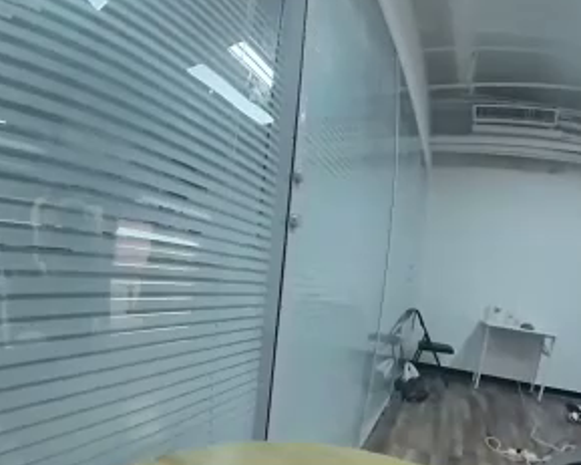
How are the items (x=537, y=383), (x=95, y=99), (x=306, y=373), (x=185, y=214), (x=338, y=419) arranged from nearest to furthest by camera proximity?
(x=95, y=99), (x=185, y=214), (x=306, y=373), (x=338, y=419), (x=537, y=383)

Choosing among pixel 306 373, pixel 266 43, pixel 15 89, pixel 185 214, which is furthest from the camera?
pixel 306 373

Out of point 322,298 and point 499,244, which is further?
point 499,244

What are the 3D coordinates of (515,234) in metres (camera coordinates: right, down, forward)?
(2.752, -0.103, 3.383)

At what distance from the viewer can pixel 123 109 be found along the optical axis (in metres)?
0.31

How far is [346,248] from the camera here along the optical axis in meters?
0.93

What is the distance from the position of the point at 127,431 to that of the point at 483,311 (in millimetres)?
4078

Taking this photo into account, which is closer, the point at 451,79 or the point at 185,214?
the point at 185,214

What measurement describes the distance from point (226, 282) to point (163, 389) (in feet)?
0.61

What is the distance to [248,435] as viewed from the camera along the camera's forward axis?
0.51 metres

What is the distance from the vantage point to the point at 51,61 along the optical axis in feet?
0.77

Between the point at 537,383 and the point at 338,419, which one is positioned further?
the point at 537,383

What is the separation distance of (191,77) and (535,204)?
4325 mm

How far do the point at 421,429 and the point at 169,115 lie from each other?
2.45 m

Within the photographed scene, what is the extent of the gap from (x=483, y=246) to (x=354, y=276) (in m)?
3.25

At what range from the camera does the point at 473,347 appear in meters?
3.33

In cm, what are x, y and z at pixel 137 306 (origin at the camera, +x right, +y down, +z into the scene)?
(-17.7, 8.1, 31.8)

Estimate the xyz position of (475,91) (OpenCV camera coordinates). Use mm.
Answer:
(2123, -1714, 3309)

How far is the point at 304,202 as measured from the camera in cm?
67.7

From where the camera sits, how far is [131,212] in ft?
1.04

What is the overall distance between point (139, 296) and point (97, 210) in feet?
0.36

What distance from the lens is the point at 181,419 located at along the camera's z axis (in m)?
0.36

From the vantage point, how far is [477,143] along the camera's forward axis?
350.8 centimetres
